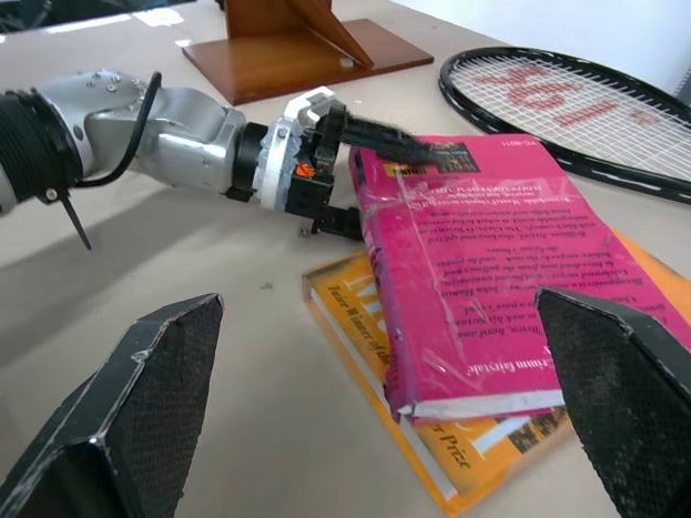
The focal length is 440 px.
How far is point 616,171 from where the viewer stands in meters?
0.408

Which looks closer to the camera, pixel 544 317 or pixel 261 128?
pixel 544 317

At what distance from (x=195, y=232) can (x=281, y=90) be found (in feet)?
0.784

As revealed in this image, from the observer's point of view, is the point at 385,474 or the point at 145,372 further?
the point at 385,474

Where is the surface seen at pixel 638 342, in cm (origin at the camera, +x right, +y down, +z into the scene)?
(4.6, 1.3, 6.9)

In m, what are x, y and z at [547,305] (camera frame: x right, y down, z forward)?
(0.045, 0.011, 0.099)

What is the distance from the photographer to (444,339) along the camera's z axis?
8.75 inches

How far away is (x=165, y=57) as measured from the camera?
1.814 ft

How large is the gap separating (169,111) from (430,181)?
7.28 inches

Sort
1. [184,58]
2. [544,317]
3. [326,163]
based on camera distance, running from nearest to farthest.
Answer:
[544,317]
[326,163]
[184,58]

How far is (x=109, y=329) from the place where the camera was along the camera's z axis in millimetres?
269

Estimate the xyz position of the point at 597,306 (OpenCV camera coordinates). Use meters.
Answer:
(0.046, 0.009, 0.081)

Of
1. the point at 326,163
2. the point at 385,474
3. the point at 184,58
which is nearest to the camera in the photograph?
the point at 385,474

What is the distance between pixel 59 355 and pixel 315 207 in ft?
0.600

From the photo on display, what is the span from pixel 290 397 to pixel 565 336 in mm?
190

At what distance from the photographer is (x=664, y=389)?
63mm

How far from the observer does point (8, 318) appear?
0.269 m

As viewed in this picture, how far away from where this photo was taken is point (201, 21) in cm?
64.9

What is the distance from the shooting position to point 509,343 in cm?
22.2

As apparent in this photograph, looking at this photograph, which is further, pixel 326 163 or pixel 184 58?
pixel 184 58

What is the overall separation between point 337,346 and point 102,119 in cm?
19.9

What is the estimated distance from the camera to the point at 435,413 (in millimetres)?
210

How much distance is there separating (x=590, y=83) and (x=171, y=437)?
0.649 m
